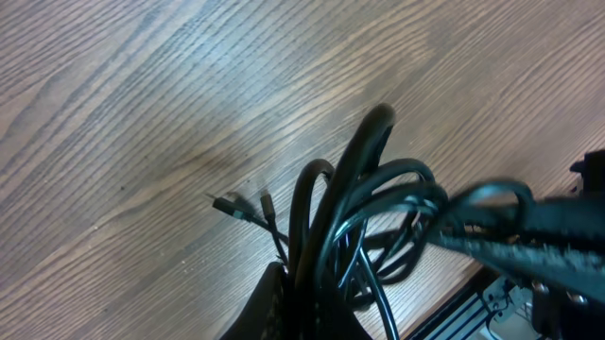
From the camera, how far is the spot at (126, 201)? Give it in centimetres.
It's 29.4 centimetres away.

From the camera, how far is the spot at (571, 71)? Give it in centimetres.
It's 41.2 centimetres away.

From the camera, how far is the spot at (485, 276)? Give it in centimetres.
It's 42.7 centimetres away.

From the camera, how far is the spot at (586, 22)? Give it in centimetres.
It's 40.3 centimetres away.

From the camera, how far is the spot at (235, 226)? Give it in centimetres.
It's 32.8 centimetres away.

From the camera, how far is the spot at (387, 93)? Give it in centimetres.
It's 34.6 centimetres away.

